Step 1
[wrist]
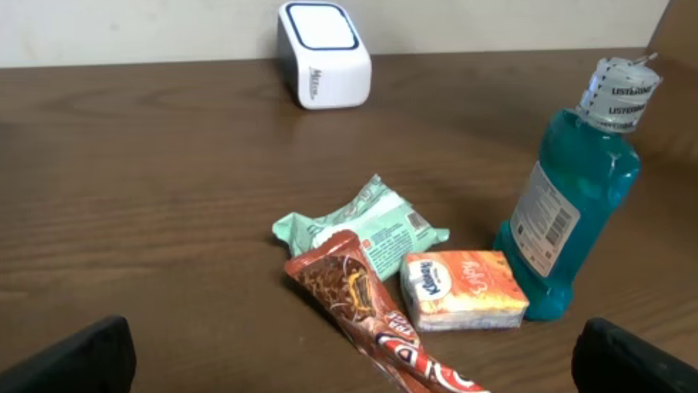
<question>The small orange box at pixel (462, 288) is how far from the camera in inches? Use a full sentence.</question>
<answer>Along the camera's viewing axis, the small orange box at pixel (462, 288) is 11.8 inches out.</answer>
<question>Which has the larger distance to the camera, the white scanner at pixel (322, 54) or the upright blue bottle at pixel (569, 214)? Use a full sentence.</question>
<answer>Between the white scanner at pixel (322, 54) and the upright blue bottle at pixel (569, 214), the object deeper in the scene is the white scanner.</answer>
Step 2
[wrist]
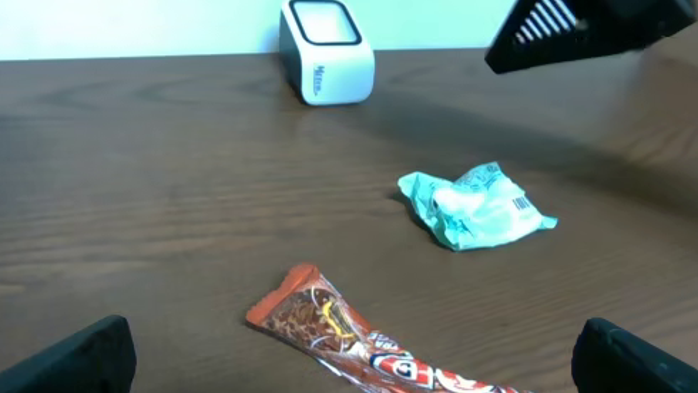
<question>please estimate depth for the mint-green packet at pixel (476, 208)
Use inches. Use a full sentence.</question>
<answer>Seen from the camera, the mint-green packet at pixel (476, 208) lies at a depth of 14.9 inches.</answer>
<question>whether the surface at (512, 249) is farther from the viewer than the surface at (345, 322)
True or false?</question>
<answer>True</answer>
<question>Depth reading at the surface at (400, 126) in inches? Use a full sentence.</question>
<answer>From where the picture was taken, the surface at (400, 126) is about 20.4 inches away.</answer>
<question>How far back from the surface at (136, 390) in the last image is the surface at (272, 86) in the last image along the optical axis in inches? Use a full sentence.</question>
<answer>Relative to the camera, the surface at (272, 86) in the last image is deeper than the surface at (136, 390) in the last image by 12.0 inches.</answer>
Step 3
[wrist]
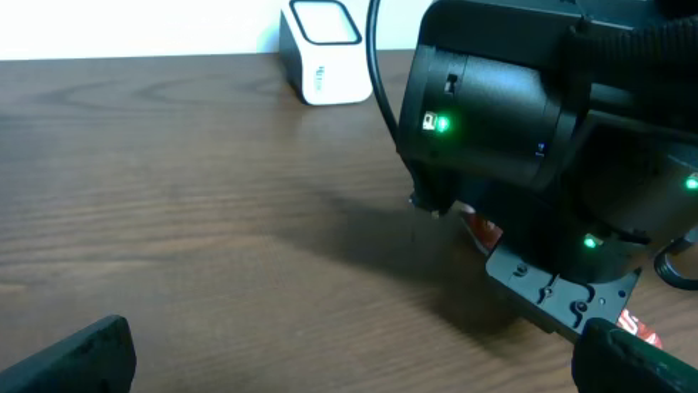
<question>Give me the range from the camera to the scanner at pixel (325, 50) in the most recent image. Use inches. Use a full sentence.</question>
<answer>From the lens, the scanner at pixel (325, 50) in the most recent image is about 19.3 inches away.</answer>
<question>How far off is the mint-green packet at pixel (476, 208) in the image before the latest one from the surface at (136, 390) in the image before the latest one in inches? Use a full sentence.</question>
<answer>The 3D distance between the surface at (136, 390) in the image before the latest one and the mint-green packet at pixel (476, 208) in the image before the latest one comes to 10.6 inches.</answer>
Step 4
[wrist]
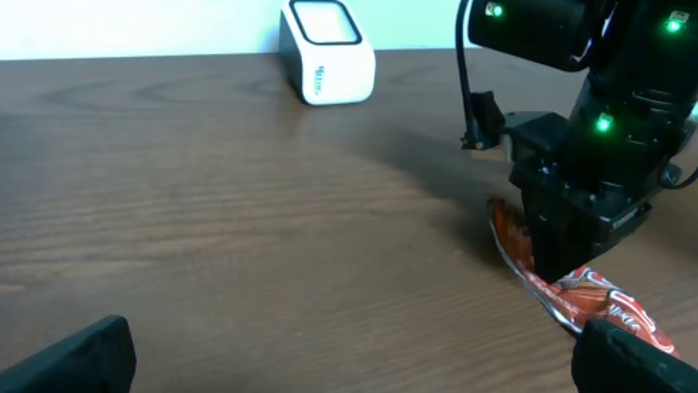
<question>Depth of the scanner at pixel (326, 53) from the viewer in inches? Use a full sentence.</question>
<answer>The depth of the scanner at pixel (326, 53) is 19.3 inches.</answer>
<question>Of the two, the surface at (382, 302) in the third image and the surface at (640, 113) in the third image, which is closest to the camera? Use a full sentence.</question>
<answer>Looking at the surface at (382, 302) in the third image and the surface at (640, 113) in the third image, what sits nearer the lens is the surface at (640, 113) in the third image.</answer>
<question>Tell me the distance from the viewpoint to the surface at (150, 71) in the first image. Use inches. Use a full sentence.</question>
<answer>Relative to the camera, the surface at (150, 71) in the first image sits at a depth of 21.4 inches.</answer>
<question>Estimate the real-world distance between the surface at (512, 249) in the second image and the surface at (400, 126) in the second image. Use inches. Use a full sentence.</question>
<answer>The surface at (400, 126) in the second image lies at a distance from the surface at (512, 249) in the second image of about 7.9 inches.</answer>
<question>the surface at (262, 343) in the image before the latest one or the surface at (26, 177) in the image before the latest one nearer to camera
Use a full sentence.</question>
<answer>Between the surface at (26, 177) in the image before the latest one and the surface at (262, 343) in the image before the latest one, the nearer to the camera turns out to be the surface at (262, 343) in the image before the latest one.</answer>
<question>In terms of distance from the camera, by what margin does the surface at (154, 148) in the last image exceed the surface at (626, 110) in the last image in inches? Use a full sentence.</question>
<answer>The camera's distance to the surface at (154, 148) in the last image is greater than its distance to the surface at (626, 110) in the last image by 6.9 inches.</answer>
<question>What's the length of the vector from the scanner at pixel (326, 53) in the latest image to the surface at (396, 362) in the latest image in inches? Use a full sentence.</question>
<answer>The distance of the scanner at pixel (326, 53) in the latest image from the surface at (396, 362) in the latest image is about 13.1 inches.</answer>
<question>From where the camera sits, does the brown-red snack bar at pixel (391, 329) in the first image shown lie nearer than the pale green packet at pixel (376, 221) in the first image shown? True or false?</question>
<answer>True</answer>
